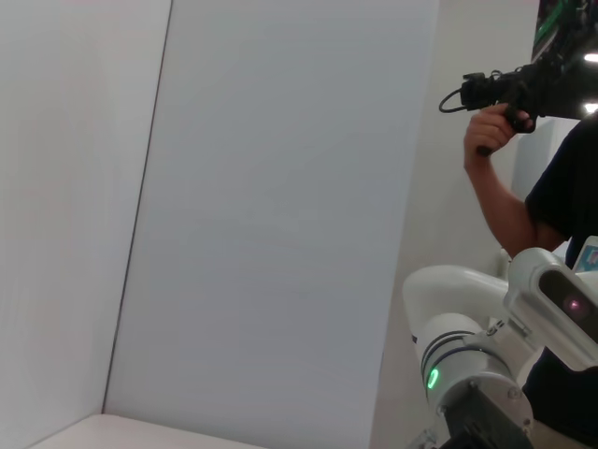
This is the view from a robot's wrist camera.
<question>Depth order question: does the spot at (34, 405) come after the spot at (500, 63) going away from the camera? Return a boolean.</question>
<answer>False</answer>
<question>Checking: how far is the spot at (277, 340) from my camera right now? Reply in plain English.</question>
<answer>Roughly 32.5 in from the viewpoint.</answer>
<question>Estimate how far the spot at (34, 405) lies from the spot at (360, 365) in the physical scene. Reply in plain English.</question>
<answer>Straight line: 16.6 in.</answer>
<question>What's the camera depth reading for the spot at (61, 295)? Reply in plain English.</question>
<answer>Estimated at 26.8 in.</answer>
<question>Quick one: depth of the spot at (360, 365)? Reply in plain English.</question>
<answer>It's roughly 32.1 in from the lens.</answer>
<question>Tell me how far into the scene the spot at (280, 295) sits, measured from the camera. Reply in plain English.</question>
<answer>It's about 32.7 in away.</answer>
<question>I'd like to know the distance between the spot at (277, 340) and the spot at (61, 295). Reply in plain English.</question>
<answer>It's about 11.9 in.</answer>
